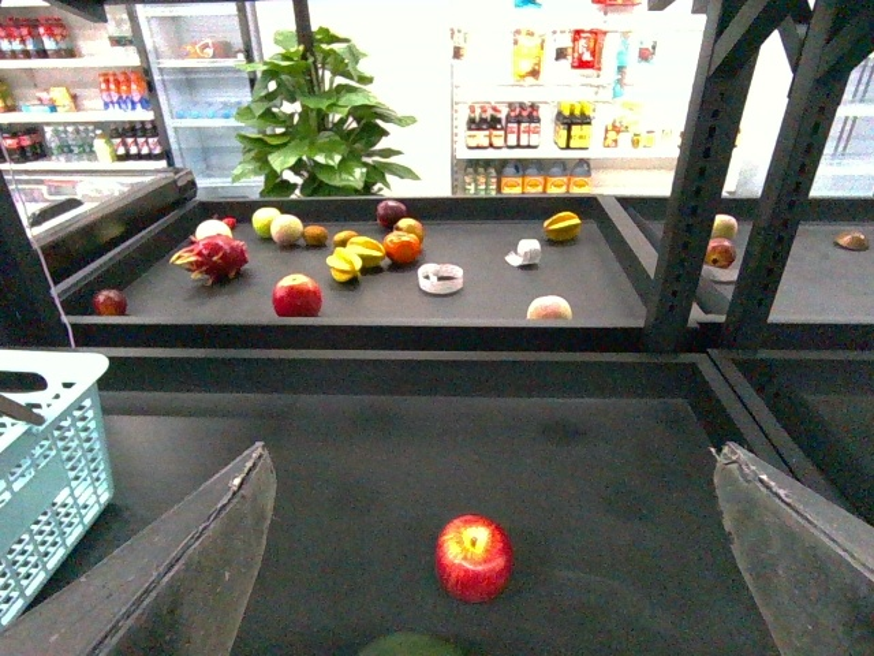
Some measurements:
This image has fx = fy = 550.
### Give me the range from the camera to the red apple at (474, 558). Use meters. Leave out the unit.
0.517

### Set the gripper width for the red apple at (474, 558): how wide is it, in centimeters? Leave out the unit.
7.5

